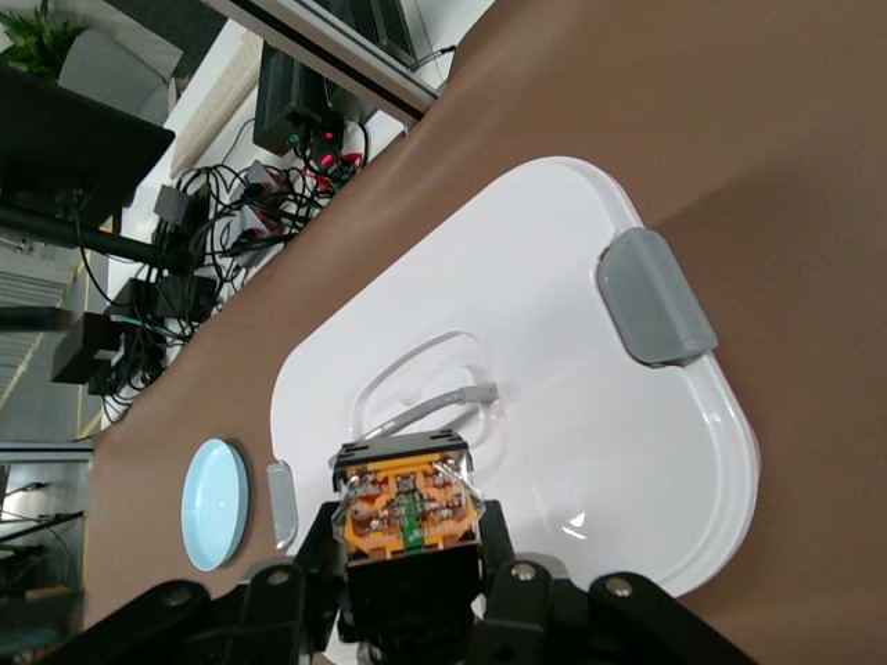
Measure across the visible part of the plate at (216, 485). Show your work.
Physical size ≈ 18.3 cm
Edges: (215, 439), (215, 568)
Apparent size = 568 − 439 = 129 px
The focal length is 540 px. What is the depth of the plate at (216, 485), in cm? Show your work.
Depth = focal length × physical size ÷ apparent size = 540 × 18.3 ÷ 129 = 76.6 cm
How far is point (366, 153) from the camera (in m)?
0.70
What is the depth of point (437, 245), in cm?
34.4
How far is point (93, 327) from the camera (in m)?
1.10
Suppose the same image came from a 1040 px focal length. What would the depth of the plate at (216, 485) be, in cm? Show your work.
Depth = focal length × physical size ÷ apparent size = 1040 × 18.3 ÷ 129 = 147.5 cm
